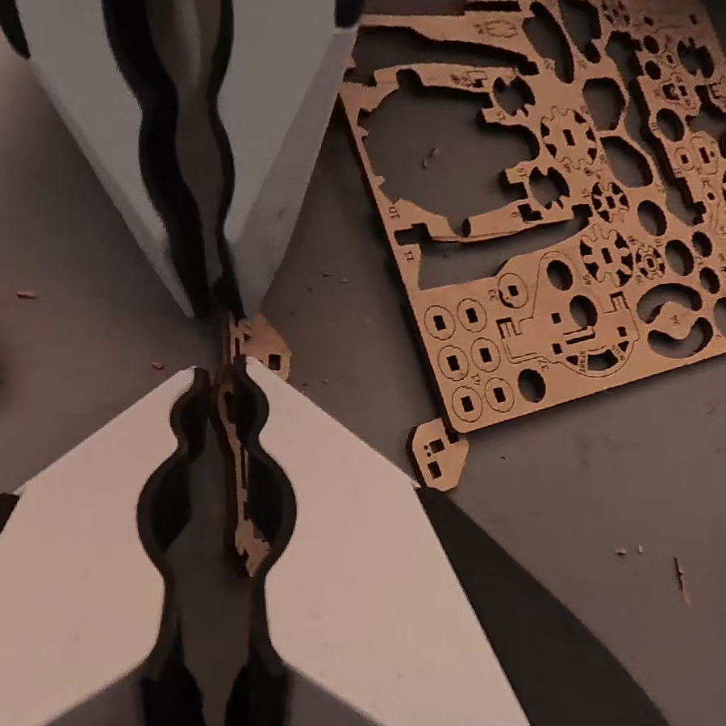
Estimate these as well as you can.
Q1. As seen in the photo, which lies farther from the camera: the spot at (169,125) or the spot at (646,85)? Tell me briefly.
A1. the spot at (646,85)

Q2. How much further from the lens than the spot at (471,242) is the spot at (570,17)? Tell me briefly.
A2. Around 0.055 metres, I think.

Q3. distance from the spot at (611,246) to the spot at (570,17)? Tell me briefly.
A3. I get 0.092 metres.

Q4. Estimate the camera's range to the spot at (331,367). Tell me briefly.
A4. Estimated at 0.179 metres.

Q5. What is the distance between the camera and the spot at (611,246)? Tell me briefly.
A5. 0.240 metres.

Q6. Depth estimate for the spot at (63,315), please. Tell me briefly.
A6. Roughly 0.146 metres from the viewpoint.

